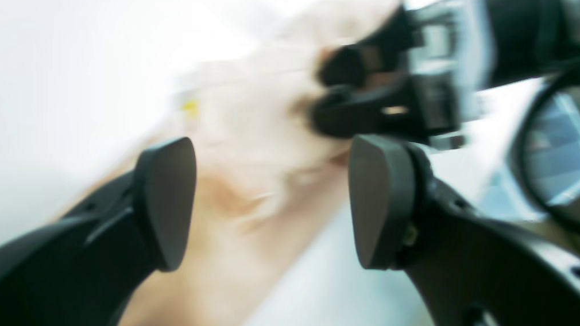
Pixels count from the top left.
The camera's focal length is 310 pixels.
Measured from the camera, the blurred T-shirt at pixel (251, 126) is 9.9 inches away.
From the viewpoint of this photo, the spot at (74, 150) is 8.2 inches away.
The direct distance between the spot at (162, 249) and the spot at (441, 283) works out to 2.9 inches.
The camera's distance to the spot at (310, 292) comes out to 9.4 inches.
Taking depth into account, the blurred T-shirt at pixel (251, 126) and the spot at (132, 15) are 4.9 inches apart.
